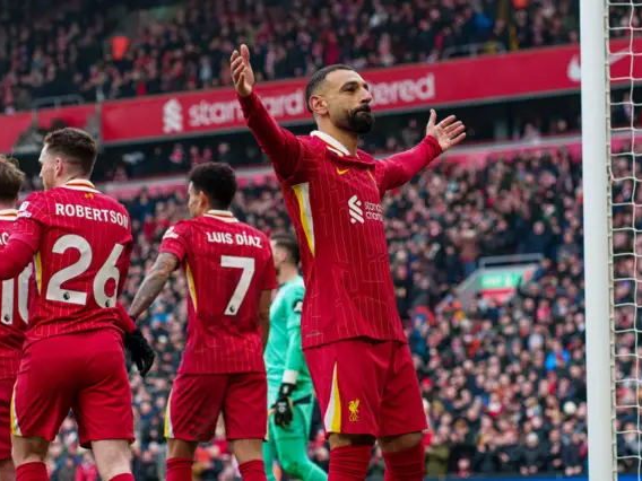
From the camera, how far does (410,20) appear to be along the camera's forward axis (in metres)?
55.7

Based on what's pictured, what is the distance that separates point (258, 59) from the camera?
2287 inches

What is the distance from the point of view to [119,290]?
1302 centimetres

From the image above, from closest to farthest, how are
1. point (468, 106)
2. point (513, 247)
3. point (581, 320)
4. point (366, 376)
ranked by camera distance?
point (366, 376), point (581, 320), point (513, 247), point (468, 106)

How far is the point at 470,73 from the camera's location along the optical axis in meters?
51.6

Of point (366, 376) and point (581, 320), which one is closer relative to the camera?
point (366, 376)

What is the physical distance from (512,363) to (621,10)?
462 inches

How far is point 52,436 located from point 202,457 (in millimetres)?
21388

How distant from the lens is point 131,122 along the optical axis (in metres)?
57.5

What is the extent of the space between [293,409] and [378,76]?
35.3 m

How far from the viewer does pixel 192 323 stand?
15.2m

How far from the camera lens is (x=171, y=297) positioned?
44875 mm

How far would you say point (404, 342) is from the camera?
11.8 metres

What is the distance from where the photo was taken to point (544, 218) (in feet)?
141

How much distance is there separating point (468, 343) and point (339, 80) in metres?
25.2

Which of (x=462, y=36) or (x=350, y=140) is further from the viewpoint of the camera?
(x=462, y=36)

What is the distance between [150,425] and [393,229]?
10276mm

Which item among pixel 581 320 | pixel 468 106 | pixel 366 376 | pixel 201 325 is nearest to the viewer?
pixel 366 376

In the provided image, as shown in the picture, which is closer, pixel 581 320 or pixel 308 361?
pixel 308 361

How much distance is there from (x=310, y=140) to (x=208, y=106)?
44.7m

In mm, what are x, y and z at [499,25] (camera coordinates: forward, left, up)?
(53250, -3777, 4568)

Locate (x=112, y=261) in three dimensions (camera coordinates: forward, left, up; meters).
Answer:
(12.58, 1.04, -0.10)

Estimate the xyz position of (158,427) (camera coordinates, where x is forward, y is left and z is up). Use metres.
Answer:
(35.50, 2.29, -2.65)
